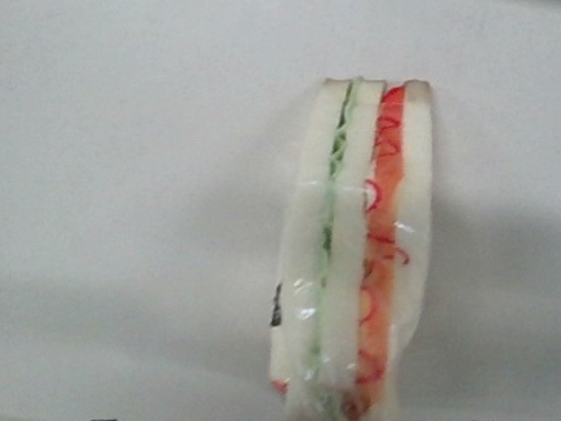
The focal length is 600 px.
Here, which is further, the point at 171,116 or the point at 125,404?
the point at 125,404

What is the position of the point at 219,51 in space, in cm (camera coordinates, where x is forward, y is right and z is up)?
(26.5, -2.6, 6.8)

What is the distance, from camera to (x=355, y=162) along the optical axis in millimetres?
204

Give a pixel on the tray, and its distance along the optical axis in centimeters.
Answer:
(94, 139), 28.0 centimeters

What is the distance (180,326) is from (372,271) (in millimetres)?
135

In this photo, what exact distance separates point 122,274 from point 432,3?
187mm

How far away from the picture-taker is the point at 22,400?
313mm

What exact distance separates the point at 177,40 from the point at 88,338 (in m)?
0.149

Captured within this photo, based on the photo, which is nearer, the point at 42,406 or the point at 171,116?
the point at 171,116

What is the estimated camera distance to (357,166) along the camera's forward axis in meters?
0.202

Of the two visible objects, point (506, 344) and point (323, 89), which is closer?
point (323, 89)

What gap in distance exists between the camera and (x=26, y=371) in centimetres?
30.9

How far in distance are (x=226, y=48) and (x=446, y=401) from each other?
0.197 m

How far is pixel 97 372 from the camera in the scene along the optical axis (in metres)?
0.304

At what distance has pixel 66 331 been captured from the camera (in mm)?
302

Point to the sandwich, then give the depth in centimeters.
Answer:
(349,278), 18.9 centimeters

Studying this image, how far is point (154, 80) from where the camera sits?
0.272 m

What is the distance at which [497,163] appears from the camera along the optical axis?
26.0cm

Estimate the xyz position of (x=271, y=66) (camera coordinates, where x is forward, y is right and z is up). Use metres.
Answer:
(0.264, -0.003, 0.062)
